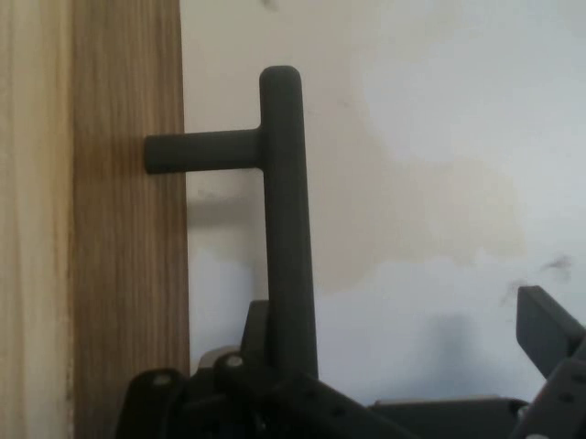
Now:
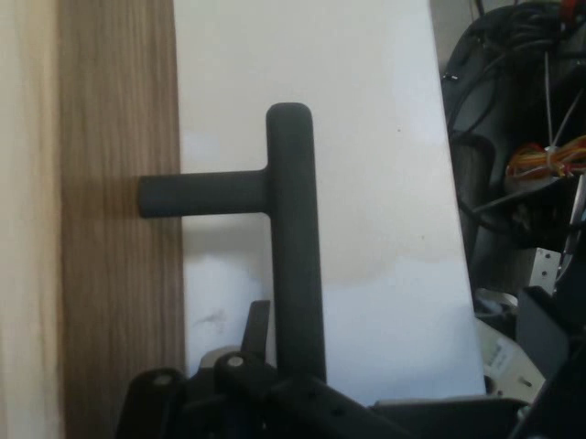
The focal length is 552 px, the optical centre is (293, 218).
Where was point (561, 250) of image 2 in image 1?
out of view
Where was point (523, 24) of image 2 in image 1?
out of view
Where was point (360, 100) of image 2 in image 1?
out of view
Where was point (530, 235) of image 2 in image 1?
out of view
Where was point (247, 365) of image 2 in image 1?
on the gripper
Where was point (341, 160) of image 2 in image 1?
out of view
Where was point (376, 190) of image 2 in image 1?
out of view
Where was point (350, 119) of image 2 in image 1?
out of view
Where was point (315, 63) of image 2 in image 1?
out of view
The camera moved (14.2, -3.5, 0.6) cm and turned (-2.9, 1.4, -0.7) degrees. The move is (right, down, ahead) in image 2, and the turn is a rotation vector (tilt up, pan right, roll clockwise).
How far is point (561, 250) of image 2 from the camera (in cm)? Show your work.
Same point in image 1: out of view, so can't triangulate
Estimated depth ≈ 50.2 cm
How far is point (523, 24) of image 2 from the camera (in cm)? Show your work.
Same point in image 1: out of view, so can't triangulate
Estimated depth ≈ 58.5 cm
